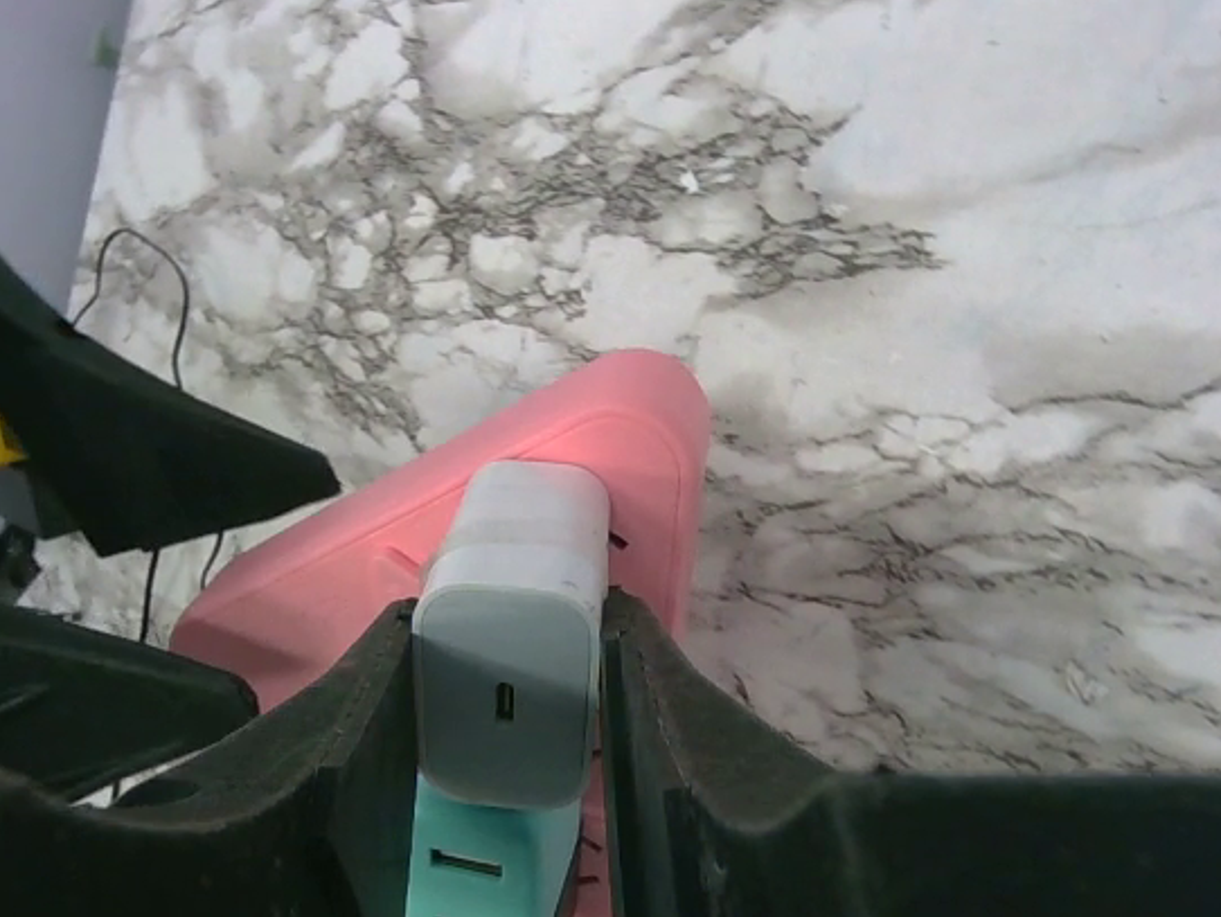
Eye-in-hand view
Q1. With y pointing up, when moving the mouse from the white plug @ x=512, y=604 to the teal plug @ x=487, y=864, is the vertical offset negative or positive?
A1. negative

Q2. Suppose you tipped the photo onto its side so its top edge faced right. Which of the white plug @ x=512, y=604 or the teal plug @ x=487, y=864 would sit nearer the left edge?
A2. the teal plug

